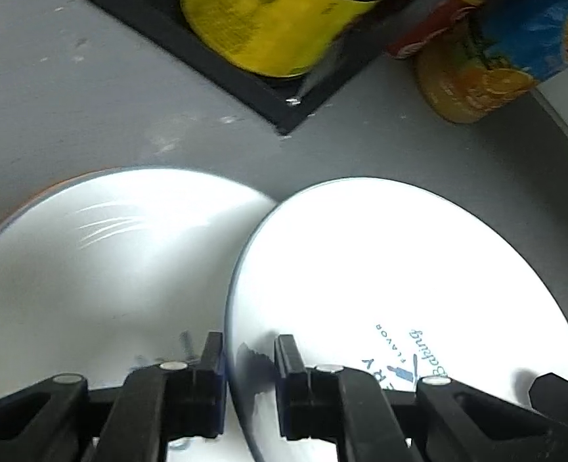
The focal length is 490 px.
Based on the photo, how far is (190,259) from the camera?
227 mm

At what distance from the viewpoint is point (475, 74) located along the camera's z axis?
0.342m

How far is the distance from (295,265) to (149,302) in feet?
0.271

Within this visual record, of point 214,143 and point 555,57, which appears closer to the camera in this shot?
point 214,143

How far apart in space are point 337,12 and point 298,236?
0.122 metres

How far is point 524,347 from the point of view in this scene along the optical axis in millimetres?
192

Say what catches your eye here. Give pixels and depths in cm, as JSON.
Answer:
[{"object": "white plate", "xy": [404, 291], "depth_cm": 19.3}]

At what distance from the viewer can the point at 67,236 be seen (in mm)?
192

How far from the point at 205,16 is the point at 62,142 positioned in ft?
0.331

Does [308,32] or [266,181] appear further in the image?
[266,181]

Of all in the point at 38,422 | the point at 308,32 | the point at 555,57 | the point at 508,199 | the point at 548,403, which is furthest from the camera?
the point at 508,199

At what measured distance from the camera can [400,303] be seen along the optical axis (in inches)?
7.51

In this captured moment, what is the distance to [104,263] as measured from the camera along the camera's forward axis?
0.205 m

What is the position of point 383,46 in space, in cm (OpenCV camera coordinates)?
(4.8, -8.7, 21.9)

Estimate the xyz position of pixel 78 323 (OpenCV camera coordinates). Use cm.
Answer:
(-8.7, 3.9, 19.3)

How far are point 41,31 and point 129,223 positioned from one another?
0.128m

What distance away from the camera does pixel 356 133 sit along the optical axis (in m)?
0.331

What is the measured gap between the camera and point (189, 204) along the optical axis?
8.79 inches
